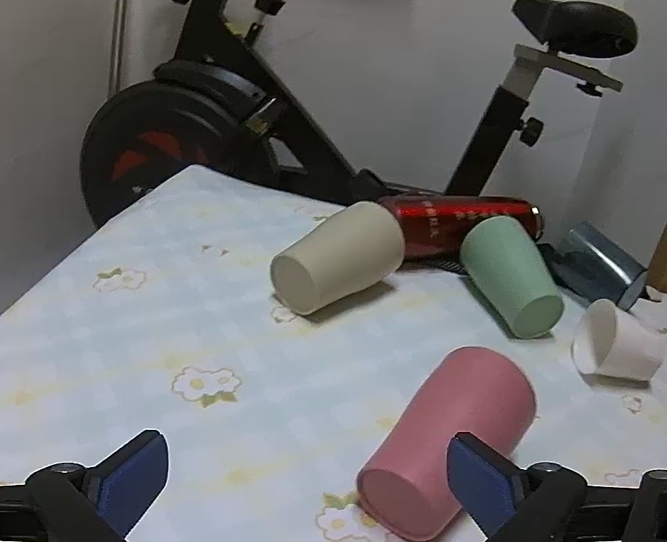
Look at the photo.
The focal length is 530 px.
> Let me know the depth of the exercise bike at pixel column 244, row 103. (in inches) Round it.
The depth is 35 in.
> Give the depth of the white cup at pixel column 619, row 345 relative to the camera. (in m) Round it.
Close to 0.36 m.
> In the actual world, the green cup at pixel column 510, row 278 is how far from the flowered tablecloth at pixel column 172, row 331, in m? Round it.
Looks like 0.27 m.
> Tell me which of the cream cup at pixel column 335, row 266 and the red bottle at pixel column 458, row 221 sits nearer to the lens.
The closer one is the cream cup.
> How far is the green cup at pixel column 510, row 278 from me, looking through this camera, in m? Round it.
Its depth is about 0.42 m.
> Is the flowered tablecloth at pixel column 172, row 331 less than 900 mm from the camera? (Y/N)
Y
